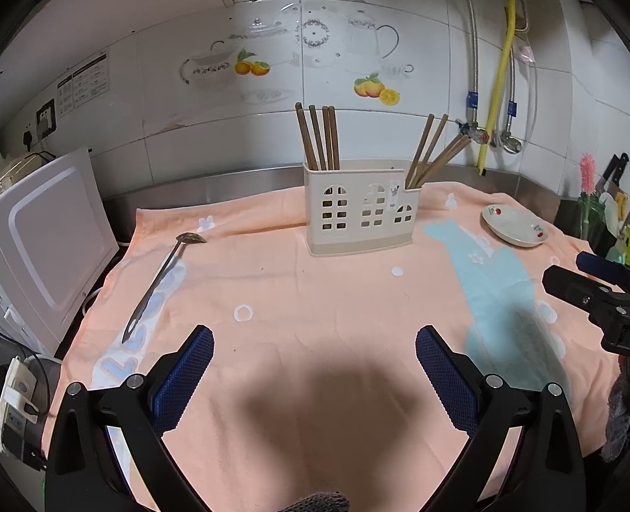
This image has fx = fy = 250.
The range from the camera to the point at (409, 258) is 401mm.
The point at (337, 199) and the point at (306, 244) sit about 110mm from each other.
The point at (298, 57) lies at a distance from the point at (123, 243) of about 529mm.
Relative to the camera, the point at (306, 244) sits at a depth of 435mm.
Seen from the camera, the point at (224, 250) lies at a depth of 417mm.
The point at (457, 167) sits 508mm from the camera.
